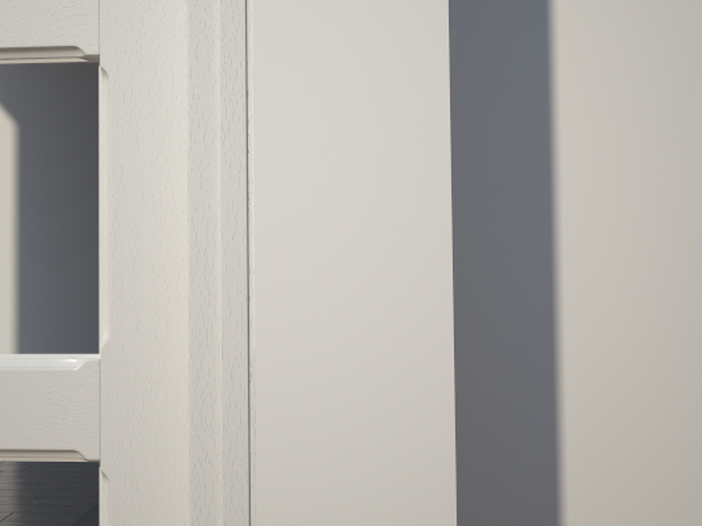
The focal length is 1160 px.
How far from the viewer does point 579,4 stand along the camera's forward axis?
139 centimetres

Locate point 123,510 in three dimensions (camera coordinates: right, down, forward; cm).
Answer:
(-24, 27, 124)

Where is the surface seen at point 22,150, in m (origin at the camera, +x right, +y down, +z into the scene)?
(-1.86, -0.64, 6.45)

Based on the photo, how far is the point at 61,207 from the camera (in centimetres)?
644

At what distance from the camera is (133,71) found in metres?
1.25

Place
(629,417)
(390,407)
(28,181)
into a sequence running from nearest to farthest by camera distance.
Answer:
(390,407), (629,417), (28,181)

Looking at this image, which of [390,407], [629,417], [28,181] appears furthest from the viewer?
[28,181]

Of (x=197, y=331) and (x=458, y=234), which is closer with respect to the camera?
(x=197, y=331)

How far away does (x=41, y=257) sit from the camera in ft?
21.1

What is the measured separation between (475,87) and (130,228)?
0.45 metres

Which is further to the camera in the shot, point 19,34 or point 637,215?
point 637,215

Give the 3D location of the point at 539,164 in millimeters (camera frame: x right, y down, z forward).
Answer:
(221, -117, 1393)

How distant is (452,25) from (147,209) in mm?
435

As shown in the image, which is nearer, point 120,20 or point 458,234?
point 120,20

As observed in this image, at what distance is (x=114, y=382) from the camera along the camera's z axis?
4.07 ft

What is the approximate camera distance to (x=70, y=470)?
14.7 ft

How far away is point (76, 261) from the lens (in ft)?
21.1

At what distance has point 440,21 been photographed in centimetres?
119

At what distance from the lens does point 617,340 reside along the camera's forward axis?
139 cm

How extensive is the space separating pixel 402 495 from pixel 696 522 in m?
0.40

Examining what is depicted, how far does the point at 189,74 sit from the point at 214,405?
0.34m

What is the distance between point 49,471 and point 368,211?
3.59 meters

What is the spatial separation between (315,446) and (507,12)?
1.88ft
